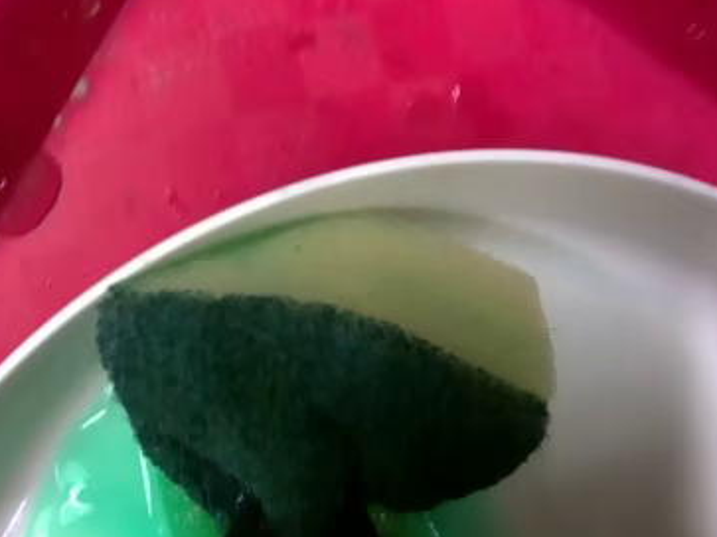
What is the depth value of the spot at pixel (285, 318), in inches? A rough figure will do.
3 inches
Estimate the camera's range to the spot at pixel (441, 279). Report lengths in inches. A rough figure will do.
4 inches
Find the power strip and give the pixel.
Not visible
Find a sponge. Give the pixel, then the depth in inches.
(326, 399), 3 inches
